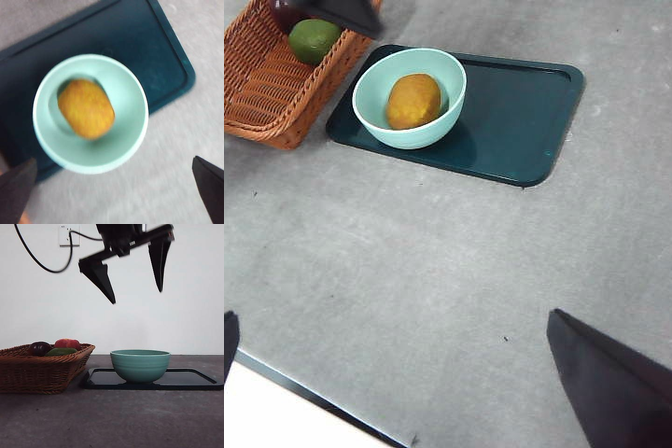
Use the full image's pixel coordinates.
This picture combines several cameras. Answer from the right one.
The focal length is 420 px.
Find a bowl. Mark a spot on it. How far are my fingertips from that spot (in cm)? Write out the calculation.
Where the fingertips would meet: at (396, 323), depth: about 12.3 cm
Bowl: at (371, 94), depth: about 47.2 cm
Forward = object depth - fingertip depth = 47.2 - 12.3 = 34.9 cm
Right of the fingertips: about -2.5 cm
Down from the fingertips: about -17.3 cm
Distance = sqrt(forward^2 + right^2 + down^2) = sqrt(34.9^2 + (-2.5)^2 + (-17.3)^2) = 39.0 cm
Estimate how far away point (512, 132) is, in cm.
44.6
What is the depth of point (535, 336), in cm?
34.4
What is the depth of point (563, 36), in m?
0.500
